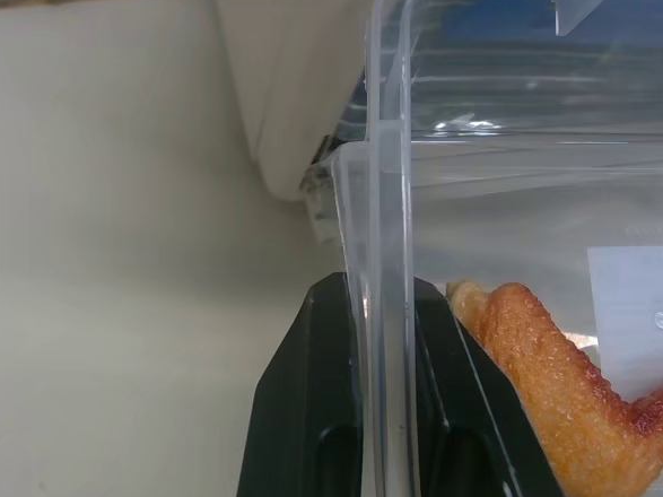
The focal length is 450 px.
[INFO] camera-to-surface at (572, 479) distance (metres): 0.108
[INFO] camera range to the surface at (290, 369) (metres): 0.065
[INFO] range to the surface at (218, 158) (metres): 0.170
[INFO] Euclidean distance the surface at (195, 367) to the surface at (218, 158) (metres): 0.077
[INFO] viewer distance to the surface at (657, 423) (metres): 0.117
[INFO] camera range to the surface at (195, 367) (metres): 0.148
